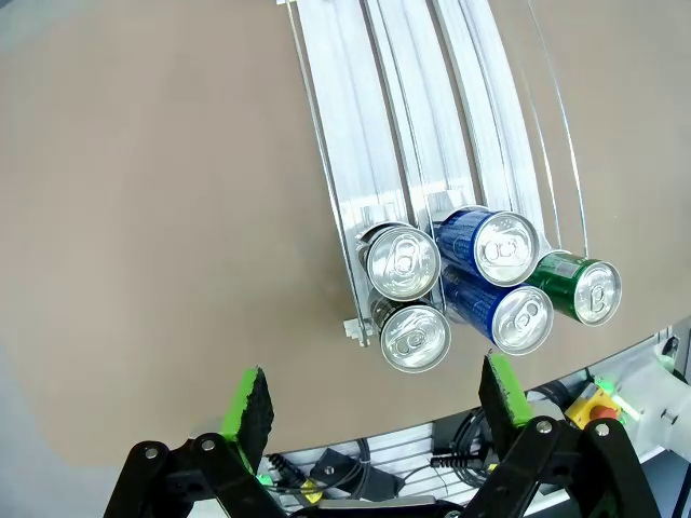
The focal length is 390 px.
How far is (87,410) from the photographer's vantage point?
40.3 cm

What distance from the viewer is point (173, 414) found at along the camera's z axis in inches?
16.02

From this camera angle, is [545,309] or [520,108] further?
[520,108]

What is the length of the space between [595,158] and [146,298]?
1.771ft

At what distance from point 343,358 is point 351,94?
271mm

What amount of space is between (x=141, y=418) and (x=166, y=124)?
1.121 ft

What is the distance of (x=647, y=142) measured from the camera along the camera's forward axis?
390mm

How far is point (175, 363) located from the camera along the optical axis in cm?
39.8

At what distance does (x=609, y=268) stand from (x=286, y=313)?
1.000 feet

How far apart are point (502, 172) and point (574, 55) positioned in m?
0.20

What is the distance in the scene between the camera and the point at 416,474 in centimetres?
59.1

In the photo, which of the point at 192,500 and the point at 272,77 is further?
the point at 272,77

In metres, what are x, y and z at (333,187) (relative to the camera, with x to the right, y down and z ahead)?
(-0.012, -0.075, 0.376)

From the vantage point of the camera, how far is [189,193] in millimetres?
374

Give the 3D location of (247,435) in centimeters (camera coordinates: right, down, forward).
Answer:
(-3.1, 5.4, 11.3)

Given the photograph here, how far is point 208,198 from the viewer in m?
0.38

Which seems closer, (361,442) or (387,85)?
(387,85)

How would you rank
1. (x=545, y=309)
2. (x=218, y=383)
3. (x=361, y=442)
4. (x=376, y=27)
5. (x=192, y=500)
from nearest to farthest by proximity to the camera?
(x=192, y=500), (x=545, y=309), (x=376, y=27), (x=218, y=383), (x=361, y=442)

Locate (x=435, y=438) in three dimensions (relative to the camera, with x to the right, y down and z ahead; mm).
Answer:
(146, 280, 575)

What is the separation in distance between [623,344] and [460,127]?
36.2cm

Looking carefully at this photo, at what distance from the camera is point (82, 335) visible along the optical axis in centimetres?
39.0

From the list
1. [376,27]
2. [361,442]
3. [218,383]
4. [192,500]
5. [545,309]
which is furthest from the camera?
[361,442]

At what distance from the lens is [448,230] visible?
1.022ft
